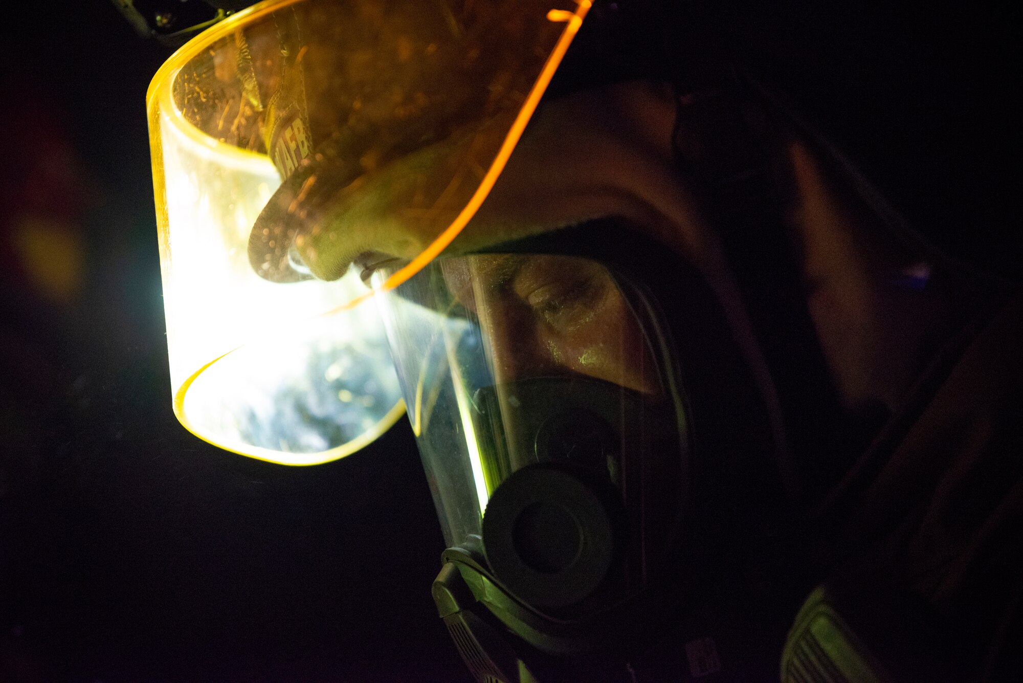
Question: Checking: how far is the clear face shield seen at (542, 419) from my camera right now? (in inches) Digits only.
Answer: 14

